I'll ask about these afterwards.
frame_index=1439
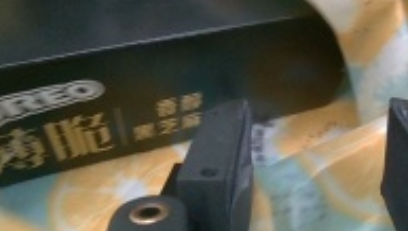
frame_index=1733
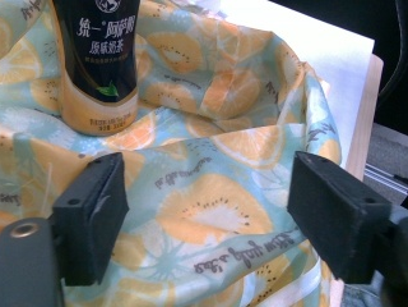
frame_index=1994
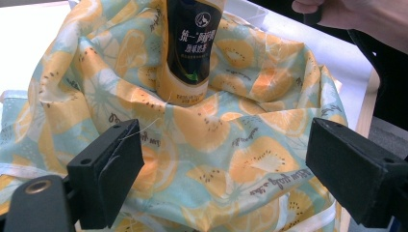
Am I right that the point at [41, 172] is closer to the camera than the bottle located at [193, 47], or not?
Yes.

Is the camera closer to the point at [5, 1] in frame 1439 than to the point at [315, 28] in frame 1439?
Yes.

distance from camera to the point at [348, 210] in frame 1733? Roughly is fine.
7 centimeters.

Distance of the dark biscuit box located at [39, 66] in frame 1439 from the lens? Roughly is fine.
12 centimeters.

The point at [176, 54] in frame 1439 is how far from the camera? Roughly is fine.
13 centimeters.

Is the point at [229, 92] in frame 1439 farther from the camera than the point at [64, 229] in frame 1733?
Yes.

